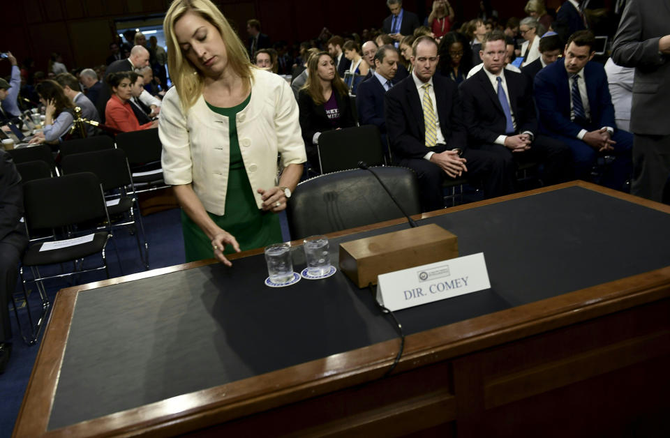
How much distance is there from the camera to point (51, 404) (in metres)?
1.01

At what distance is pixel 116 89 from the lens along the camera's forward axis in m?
5.28

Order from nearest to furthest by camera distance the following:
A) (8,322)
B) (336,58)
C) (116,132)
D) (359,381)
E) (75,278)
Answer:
(359,381) < (8,322) < (75,278) < (116,132) < (336,58)

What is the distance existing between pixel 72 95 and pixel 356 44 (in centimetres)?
370

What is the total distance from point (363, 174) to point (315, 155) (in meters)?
2.29

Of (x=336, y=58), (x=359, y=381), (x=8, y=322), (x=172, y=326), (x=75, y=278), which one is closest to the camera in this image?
(x=359, y=381)

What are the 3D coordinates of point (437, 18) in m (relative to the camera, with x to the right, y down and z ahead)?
(1.59, -3.10, 8.09)

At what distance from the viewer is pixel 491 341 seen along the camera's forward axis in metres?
1.09

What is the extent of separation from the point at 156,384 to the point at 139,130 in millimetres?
4213

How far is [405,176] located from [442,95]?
186 centimetres

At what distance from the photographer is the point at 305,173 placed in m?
5.71

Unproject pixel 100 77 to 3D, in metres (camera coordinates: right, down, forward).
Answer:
(-4.77, -2.87, 10.65)

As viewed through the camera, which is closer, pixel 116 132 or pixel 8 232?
pixel 8 232

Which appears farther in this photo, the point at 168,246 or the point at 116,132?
the point at 116,132

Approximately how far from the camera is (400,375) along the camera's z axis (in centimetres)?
107

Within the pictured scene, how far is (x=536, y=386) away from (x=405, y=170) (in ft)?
3.37

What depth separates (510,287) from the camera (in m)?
1.27

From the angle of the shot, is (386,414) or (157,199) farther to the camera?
(157,199)

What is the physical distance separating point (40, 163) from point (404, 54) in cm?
389

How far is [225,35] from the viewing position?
1646mm

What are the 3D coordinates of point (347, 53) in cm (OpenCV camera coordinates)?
(17, -227, 717)

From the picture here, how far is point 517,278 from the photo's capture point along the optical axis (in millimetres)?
1309

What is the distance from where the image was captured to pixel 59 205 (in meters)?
3.30
